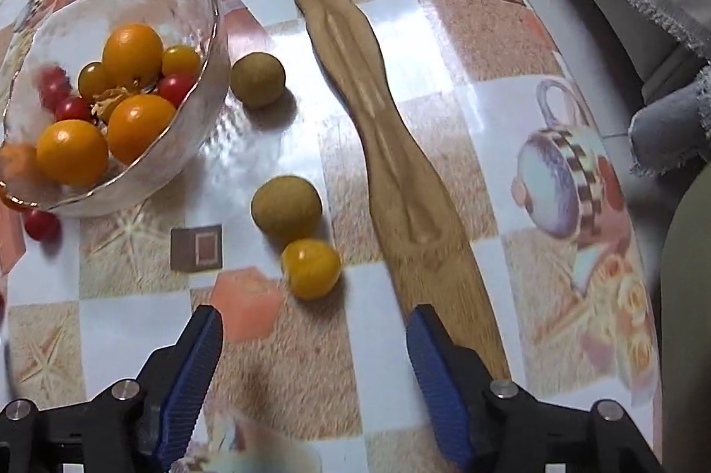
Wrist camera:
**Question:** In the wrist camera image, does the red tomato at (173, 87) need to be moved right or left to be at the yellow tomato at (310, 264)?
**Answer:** right

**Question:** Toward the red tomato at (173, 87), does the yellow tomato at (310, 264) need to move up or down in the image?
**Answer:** up

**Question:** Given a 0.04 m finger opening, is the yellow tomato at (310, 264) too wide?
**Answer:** no

